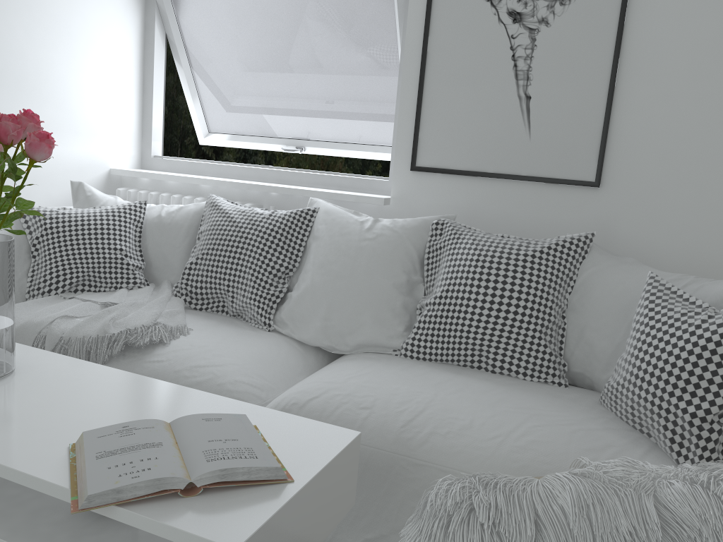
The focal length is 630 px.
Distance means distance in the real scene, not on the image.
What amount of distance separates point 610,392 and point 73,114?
247cm

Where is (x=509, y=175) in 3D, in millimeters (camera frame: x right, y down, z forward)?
(560, -362, 2371)

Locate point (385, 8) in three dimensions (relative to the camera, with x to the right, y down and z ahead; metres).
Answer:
(0.10, -1.13, 2.69)

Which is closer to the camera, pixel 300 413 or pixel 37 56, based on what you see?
pixel 300 413

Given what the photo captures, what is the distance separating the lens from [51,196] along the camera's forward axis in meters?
2.75

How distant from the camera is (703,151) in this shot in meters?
2.13

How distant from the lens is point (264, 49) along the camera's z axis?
304 cm

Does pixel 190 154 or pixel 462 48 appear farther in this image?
pixel 190 154

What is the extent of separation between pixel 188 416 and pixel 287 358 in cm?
80

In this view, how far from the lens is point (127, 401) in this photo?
133cm

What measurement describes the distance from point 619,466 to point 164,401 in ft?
3.03

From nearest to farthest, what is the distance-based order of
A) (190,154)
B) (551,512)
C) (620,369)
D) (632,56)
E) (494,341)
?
(551,512), (620,369), (494,341), (632,56), (190,154)

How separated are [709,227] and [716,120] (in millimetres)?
360

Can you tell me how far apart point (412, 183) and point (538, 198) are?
0.50 m

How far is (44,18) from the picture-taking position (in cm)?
259

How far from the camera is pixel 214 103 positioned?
3355 mm

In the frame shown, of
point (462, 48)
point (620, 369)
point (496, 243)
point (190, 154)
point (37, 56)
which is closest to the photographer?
point (620, 369)

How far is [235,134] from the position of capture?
11.3ft

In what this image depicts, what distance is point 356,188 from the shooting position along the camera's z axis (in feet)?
9.12

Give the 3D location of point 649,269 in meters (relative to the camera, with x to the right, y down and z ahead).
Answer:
(0.85, 0.00, 1.86)

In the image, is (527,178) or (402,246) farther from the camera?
(527,178)

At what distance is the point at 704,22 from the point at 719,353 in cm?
127

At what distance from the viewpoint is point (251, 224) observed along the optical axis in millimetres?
2319
